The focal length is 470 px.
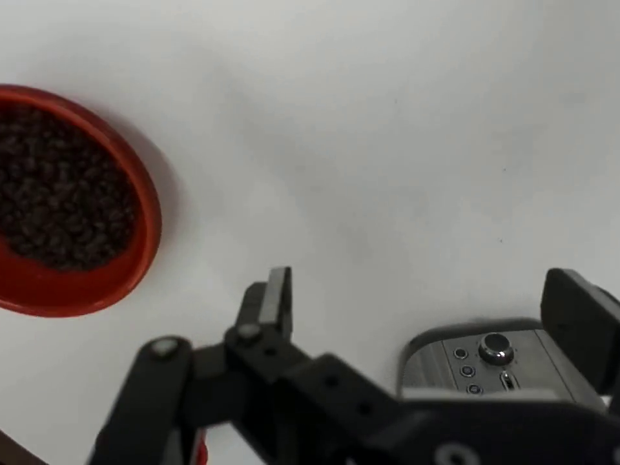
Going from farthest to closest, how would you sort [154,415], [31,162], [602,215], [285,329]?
[602,215] → [31,162] → [285,329] → [154,415]

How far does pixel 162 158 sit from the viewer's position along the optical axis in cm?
36.5

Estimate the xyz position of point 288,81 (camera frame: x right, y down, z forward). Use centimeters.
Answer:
(-1.5, -10.7, 33.6)

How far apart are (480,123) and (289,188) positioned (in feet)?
0.503

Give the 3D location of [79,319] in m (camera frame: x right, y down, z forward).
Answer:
(-0.211, 0.080, 0.443)

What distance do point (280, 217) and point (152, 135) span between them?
11.5cm

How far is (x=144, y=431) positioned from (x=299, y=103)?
0.289 meters

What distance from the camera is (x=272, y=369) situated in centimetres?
10.4

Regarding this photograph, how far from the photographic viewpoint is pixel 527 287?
42.2 cm

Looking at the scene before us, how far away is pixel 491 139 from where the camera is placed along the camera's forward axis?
35.4 centimetres

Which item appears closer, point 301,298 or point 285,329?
point 285,329

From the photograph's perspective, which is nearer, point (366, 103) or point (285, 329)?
point (285, 329)

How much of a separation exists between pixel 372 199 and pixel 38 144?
240mm

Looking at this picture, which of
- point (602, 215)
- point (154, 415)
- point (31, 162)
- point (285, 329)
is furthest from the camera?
point (602, 215)

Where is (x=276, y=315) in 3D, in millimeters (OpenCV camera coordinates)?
(-9, 22, 128)

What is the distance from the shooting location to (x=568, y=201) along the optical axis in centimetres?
37.9

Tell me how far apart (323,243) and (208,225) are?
0.097 m

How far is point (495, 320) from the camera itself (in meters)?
0.440

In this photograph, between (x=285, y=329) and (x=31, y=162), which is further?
(x=31, y=162)

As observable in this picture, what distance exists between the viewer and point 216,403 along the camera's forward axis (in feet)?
0.374

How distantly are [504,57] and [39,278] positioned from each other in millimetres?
378

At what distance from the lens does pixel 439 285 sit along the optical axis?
421 millimetres

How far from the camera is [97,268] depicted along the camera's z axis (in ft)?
1.206
